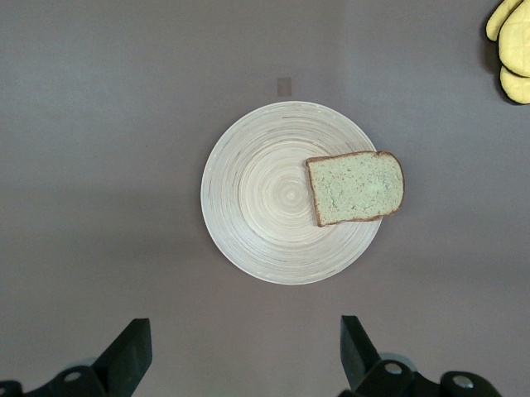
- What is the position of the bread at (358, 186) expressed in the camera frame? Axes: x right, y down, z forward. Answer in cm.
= (14.2, -2.5, 50.3)
